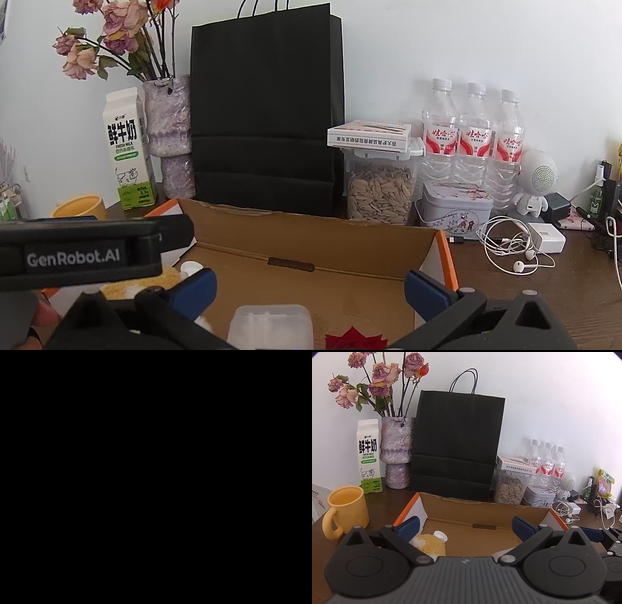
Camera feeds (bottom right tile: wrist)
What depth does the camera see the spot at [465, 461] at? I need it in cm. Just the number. 41.7
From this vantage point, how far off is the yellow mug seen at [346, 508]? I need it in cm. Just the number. 20.5
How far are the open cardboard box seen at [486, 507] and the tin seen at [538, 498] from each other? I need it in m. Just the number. 0.224
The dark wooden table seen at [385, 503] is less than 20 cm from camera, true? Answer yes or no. No
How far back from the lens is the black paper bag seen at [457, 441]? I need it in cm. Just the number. 39.9
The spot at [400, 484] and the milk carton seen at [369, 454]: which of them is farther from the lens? spot at [400, 484]
